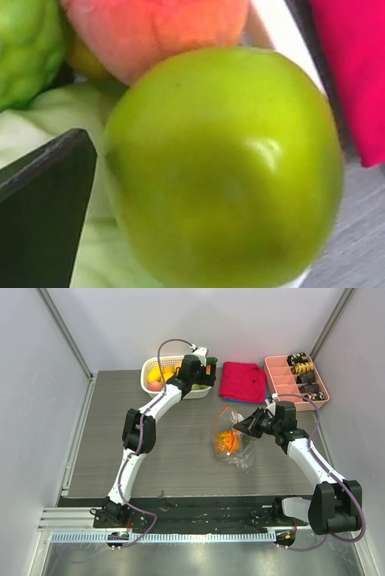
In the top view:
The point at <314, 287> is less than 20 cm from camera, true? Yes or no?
no
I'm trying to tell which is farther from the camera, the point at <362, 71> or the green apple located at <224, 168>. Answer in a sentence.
Of the point at <362, 71> and the green apple located at <224, 168>, the one farther from the camera is the point at <362, 71>.
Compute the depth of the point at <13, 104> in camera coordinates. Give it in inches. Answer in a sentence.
The distance between the lens and the point at <13, 104> is 7.7 in.
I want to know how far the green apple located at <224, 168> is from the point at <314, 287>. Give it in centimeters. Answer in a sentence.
The distance of the green apple located at <224, 168> from the point at <314, 287> is about 15.7 cm.
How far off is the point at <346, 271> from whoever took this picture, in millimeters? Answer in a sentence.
From where the picture was taken, the point at <346, 271> is about 270 mm away.
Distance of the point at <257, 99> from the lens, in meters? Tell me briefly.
The point at <257, 99> is at a depth of 0.139 m.
